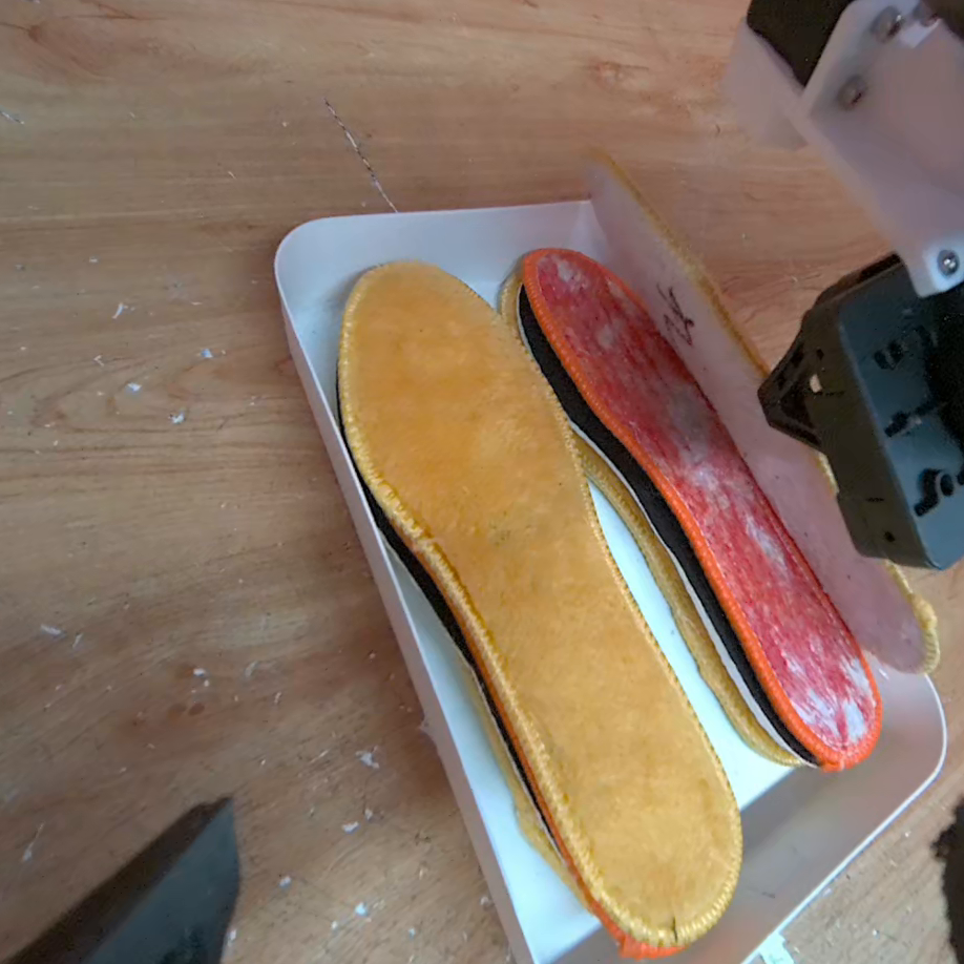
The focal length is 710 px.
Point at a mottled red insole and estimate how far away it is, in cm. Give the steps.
Pixel: (697, 491)
Edge pixels: (541, 252), (858, 761)
Size in pixels = sqrt((858 - 541)^2 + (761 - 252)^2) = 600 px
Real size: about 23.7 cm
Distance = focal length * real size / size in pixels = 710 * 23.7 / 600 = 28.0 cm
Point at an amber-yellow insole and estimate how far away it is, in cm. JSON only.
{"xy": [521, 568], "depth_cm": 23.4}
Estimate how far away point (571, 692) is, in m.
0.22
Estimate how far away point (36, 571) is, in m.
0.21
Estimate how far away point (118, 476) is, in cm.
23.1
